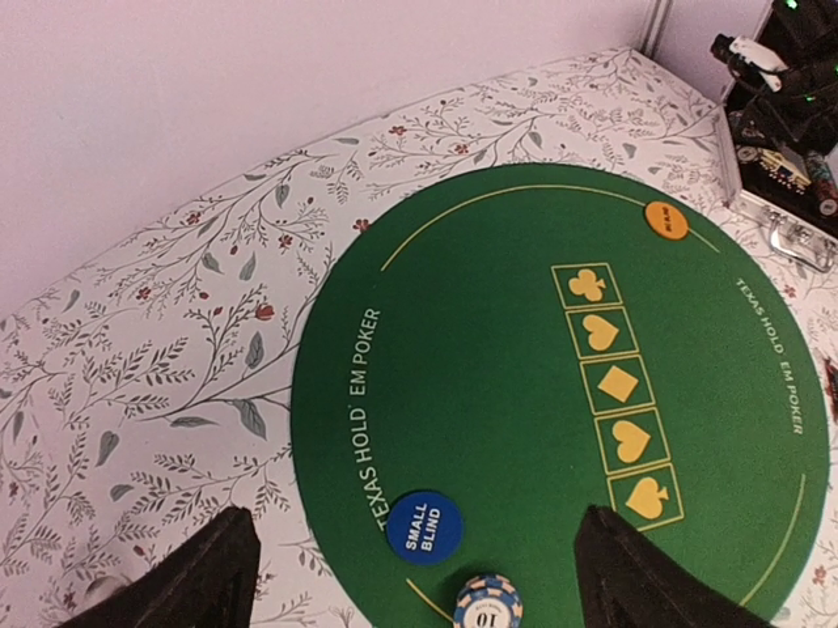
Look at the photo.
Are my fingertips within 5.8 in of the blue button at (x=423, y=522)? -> no
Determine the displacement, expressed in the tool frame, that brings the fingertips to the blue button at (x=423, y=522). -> right by 0.2 in, down by 5.9 in, forward by 4.6 in
